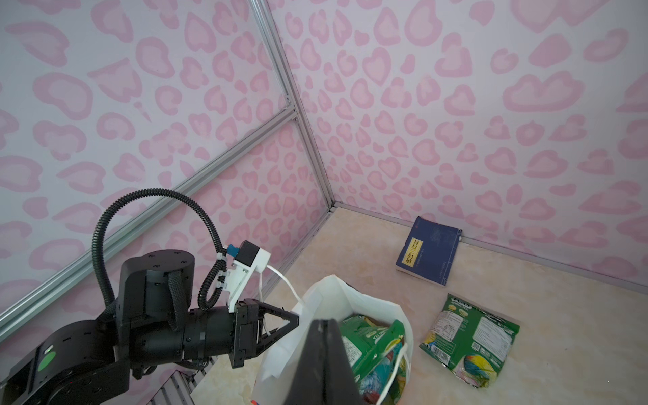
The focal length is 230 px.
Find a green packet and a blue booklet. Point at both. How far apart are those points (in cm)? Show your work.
Green packet: pixel (469, 339), depth ≈ 45.8 cm
Blue booklet: pixel (426, 256), depth ≈ 63.8 cm
Difference across the image ≈ 11.8 cm
Depth difference = 63.8 − 45.8 = 18.0 cm
Straight-line distance = √(difference across the image² + depth difference²) = √(11.8² + 18.0²) = 21.5 cm
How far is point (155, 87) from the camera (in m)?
0.50
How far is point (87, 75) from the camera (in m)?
0.42
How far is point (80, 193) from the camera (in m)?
0.45
